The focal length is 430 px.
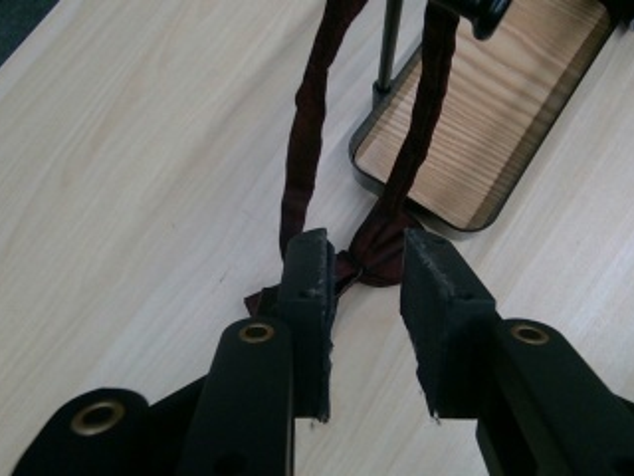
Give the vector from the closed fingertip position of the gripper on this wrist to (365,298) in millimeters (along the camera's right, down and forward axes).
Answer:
(18, 32, 163)

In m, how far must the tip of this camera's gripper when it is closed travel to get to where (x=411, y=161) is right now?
0.11

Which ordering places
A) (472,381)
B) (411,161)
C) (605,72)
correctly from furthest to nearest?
1. (605,72)
2. (411,161)
3. (472,381)

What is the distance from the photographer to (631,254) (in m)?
0.26

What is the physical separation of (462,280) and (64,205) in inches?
12.48

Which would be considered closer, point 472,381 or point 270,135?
point 472,381

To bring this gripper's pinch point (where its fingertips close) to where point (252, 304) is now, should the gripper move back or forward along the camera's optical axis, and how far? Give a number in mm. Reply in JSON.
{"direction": "forward", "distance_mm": 153}

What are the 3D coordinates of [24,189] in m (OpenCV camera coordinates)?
(-0.218, -0.036, 0.322)

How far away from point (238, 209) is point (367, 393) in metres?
0.15

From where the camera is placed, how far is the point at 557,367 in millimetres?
62

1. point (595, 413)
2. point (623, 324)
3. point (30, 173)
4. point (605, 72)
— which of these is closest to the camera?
point (595, 413)

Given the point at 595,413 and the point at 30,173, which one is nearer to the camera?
the point at 595,413

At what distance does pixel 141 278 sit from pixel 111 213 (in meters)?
0.05

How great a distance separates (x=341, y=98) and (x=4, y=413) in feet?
1.03

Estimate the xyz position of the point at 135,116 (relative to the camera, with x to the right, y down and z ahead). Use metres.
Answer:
(-0.136, -0.091, 0.324)

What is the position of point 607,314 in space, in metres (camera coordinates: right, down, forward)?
(0.177, 0.046, 0.255)

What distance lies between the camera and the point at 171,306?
11.38 inches

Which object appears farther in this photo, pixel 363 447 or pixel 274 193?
pixel 274 193

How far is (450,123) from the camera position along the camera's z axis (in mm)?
281

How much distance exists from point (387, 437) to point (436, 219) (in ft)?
0.44

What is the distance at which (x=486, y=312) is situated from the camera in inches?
2.95

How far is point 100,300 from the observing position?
296 millimetres

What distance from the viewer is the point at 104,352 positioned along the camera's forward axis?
0.946 feet

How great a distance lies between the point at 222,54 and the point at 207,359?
0.22m

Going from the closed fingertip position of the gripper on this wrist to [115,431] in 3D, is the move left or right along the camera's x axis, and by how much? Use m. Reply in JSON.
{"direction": "left", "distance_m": 0.039}

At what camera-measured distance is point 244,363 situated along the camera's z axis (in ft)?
0.21

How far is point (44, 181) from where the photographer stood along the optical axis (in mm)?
322
